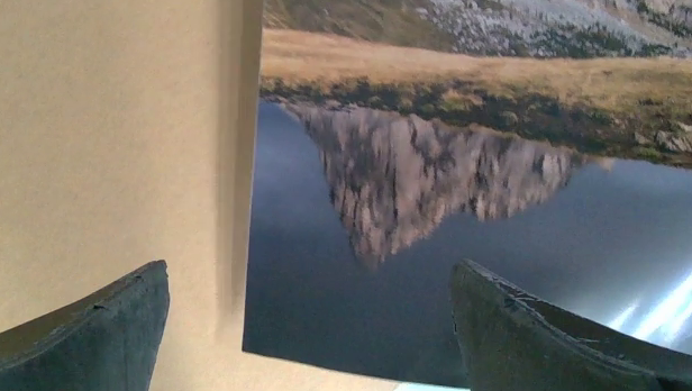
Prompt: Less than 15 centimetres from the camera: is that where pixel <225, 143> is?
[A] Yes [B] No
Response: [B] No

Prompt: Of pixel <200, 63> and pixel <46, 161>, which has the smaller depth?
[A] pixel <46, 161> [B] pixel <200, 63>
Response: [A] pixel <46, 161>

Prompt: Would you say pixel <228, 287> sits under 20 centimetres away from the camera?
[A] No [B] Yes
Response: [A] No

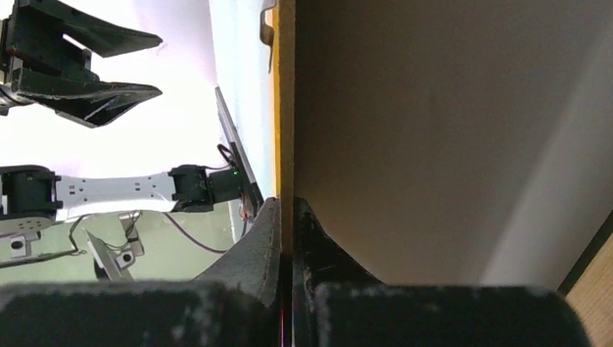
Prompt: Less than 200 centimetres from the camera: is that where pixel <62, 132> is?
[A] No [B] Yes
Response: [B] Yes

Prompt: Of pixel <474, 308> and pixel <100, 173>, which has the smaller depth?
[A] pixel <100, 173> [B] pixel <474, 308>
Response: [B] pixel <474, 308>

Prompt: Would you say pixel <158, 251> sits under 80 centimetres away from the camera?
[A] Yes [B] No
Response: [B] No

